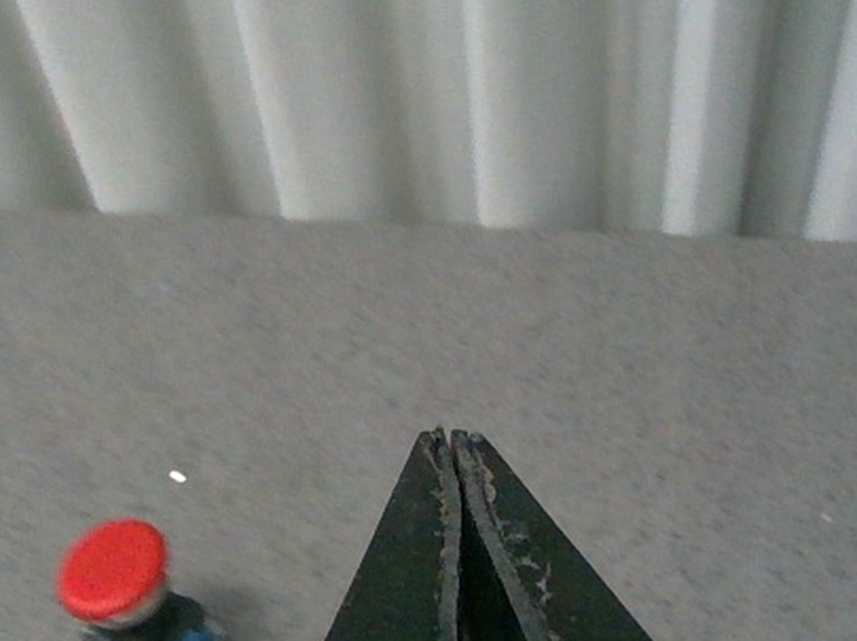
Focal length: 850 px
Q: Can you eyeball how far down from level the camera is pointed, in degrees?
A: roughly 40°
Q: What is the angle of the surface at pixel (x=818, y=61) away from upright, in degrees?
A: roughly 1°
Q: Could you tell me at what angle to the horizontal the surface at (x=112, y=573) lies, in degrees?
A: roughly 6°
